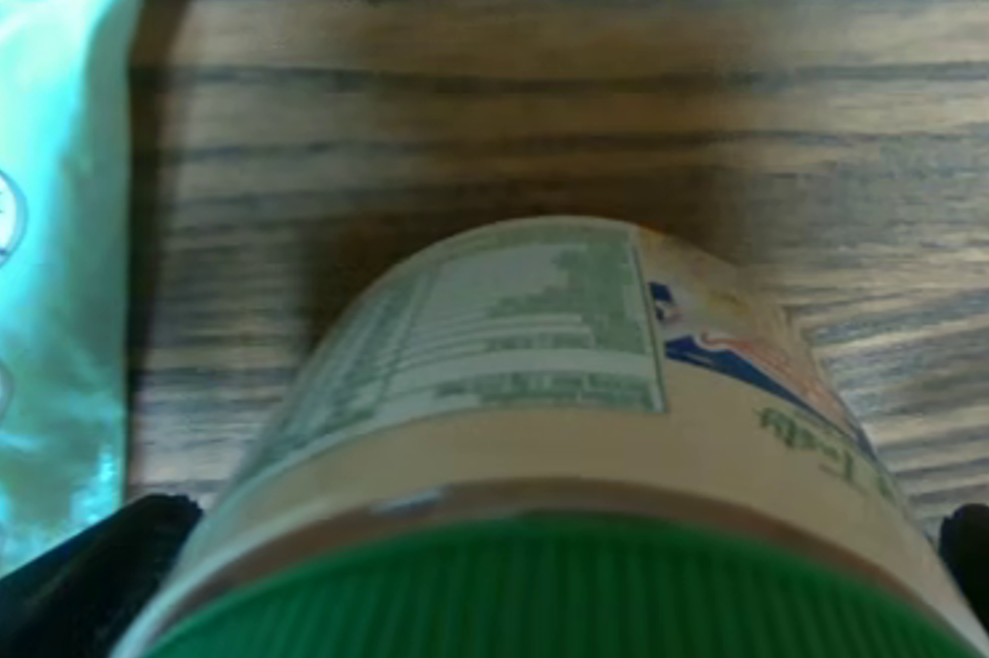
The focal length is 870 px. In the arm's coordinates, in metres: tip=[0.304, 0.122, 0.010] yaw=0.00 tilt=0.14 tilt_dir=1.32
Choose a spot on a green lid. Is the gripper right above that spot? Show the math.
Green lid: pixel (537, 608)
Spot straight below the gripper: (567, 452)
Offset right in the picture ≈ -0.003 m
Offset up in the picture ≈ 0.025 m (measured parallel to the ground, though from here the point appears below the landing spot)
Picture right, in the arm's axes = (cos(yaw), sin(yaw)) = (cos(0.00), sin(0.00)) = (1.000, 0.000)
Picture up, in the arm's axes = (-sin(yaw), cos(yaw)) = (0.000, 1.000)
Move = offset right × picture right + offset up × picture up = -0.003 × (1.000, 0.000) + 0.025 × (0.000, 1.000) = (-0.003, 0.025) m
Target = tip + move = (0.304, 0.122) + (-0.003, 0.025) = (0.301, 0.147) m
Length of the move = √((-0.003)² + 0.025²) = 0.025 m
Lined up (within 0.02 m)? 0.025 ≥ 0.02, so no
